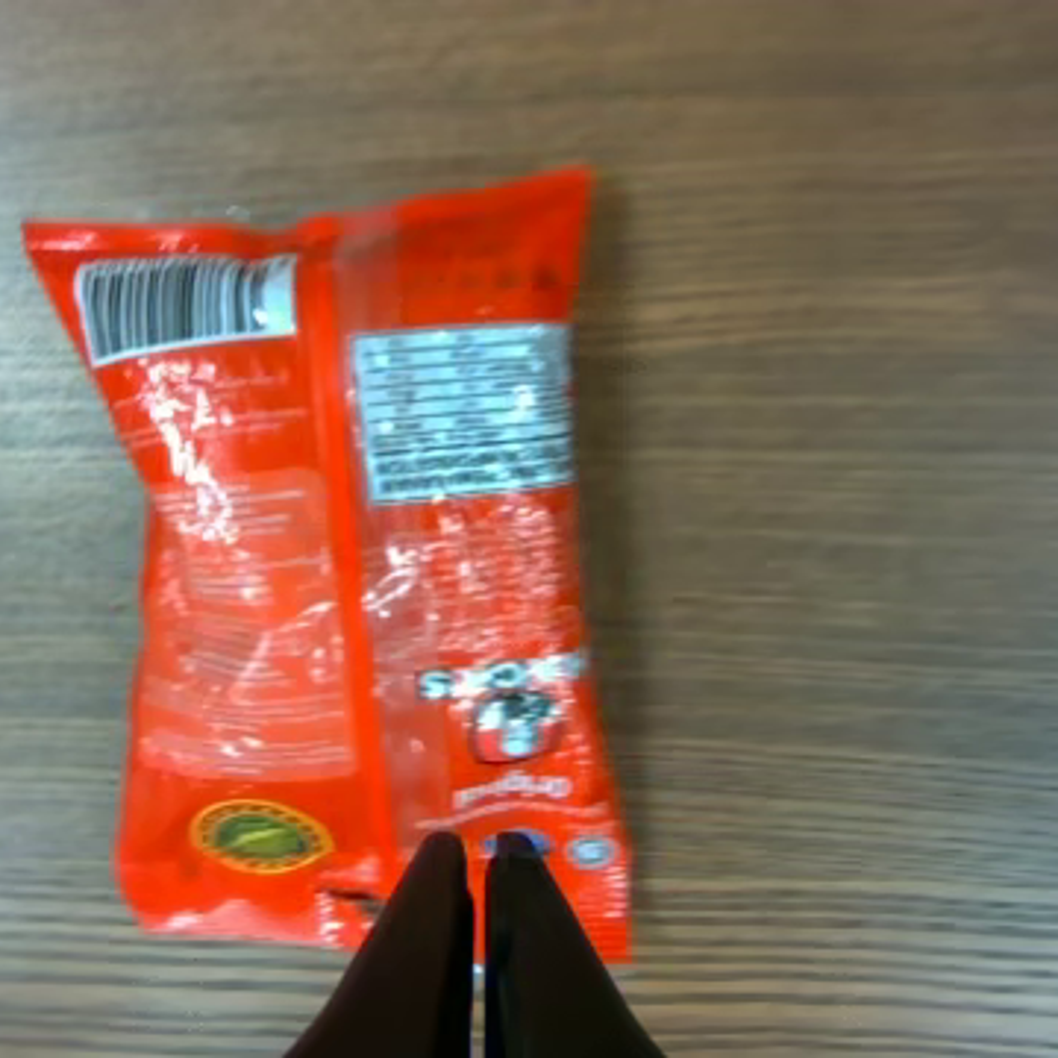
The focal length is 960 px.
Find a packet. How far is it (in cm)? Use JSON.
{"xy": [324, 357], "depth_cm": 17.5}
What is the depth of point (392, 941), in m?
0.069
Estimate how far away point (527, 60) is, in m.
0.196
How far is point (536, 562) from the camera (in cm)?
18.2
